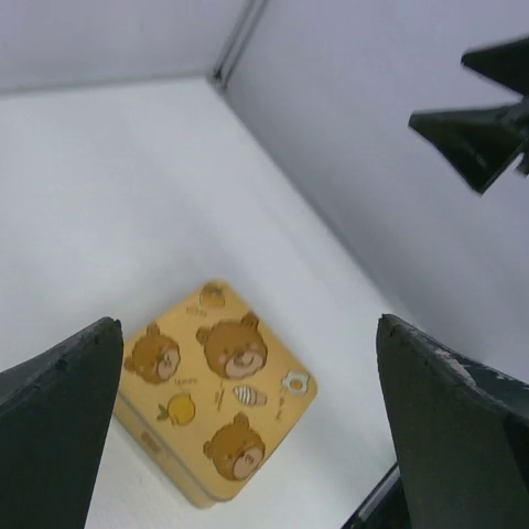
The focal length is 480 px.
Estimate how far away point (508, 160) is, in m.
0.328
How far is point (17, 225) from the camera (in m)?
0.553
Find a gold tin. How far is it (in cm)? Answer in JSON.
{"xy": [218, 390], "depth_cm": 49.0}
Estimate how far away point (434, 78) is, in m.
0.699
